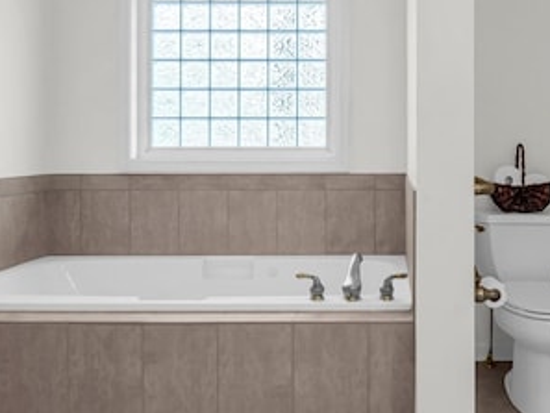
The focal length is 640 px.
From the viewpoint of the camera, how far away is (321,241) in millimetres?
3190

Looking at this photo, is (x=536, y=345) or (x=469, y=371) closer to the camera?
(x=469, y=371)

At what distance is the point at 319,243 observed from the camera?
319 centimetres

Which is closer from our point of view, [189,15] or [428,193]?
[428,193]

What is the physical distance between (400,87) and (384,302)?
1.28 metres

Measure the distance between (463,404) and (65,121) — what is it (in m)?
2.43

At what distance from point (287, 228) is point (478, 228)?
3.07ft

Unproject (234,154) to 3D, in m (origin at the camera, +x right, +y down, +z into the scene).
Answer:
(-0.19, -0.27, 3.31)

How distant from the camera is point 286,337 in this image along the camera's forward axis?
2191mm

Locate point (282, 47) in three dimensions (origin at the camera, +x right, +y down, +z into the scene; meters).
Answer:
(0.04, -0.82, 3.28)

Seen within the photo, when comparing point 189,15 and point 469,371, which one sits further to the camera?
point 189,15

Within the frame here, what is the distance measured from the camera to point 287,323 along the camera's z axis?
219 centimetres

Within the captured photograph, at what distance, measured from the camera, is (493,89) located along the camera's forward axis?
9.81 ft

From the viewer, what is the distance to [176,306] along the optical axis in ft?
7.65

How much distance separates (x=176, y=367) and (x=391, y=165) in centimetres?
142

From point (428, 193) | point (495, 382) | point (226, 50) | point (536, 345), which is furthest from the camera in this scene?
point (226, 50)

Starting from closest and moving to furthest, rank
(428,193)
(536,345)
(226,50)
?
(428,193)
(536,345)
(226,50)

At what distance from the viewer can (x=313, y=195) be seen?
3.18m

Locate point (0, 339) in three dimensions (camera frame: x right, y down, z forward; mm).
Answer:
(-881, 429, 2373)

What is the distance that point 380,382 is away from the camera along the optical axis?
7.01ft

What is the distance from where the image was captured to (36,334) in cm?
235

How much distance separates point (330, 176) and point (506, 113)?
3.06 ft

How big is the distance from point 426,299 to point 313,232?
4.44 ft
